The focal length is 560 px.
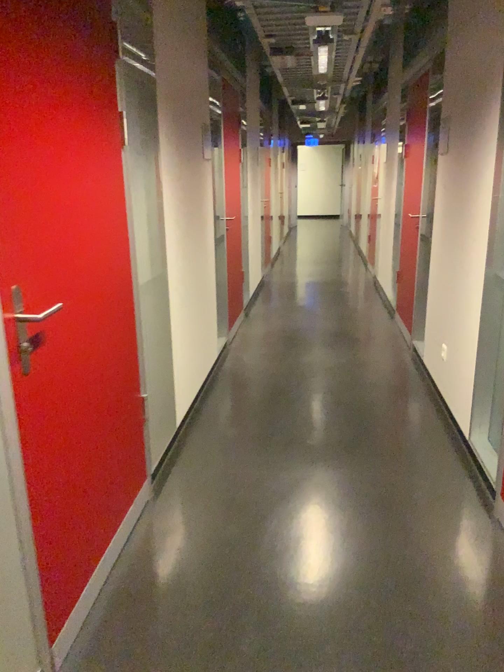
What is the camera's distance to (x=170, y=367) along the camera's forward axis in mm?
2896

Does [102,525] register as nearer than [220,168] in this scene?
Yes

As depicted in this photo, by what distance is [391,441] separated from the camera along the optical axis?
9.86ft

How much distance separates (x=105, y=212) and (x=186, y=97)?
143 cm

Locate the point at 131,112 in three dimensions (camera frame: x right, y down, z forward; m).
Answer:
(-0.47, -0.86, 2.22)

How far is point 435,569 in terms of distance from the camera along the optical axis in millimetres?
2023

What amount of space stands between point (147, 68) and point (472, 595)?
2.39m

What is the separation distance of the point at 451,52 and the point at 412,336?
7.20 ft

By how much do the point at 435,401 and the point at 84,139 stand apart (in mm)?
2581

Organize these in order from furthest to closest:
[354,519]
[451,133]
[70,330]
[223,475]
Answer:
[451,133], [223,475], [354,519], [70,330]

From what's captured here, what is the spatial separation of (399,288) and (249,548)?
3.18 meters

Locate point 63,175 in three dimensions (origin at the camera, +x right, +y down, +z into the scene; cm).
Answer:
(-55, -45, 163)

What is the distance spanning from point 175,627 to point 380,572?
75 centimetres

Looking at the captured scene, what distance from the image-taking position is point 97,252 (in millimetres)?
1912

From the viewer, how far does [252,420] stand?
3.32 m

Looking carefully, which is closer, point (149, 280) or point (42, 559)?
point (42, 559)

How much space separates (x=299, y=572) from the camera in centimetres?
202

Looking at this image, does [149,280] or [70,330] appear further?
[149,280]

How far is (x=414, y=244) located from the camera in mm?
4285

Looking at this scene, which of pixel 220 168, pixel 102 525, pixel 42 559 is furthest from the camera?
pixel 220 168

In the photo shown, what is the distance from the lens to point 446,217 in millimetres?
3197

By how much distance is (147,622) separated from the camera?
1.81 metres

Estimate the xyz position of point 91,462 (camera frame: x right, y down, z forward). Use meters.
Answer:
(-0.54, 0.45, 1.89)
